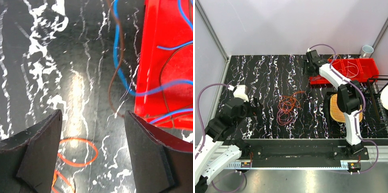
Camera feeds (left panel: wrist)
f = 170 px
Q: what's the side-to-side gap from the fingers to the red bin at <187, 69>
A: Just about 11.3 centimetres to the right.
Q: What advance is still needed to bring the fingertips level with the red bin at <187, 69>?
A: 6.7 centimetres forward.
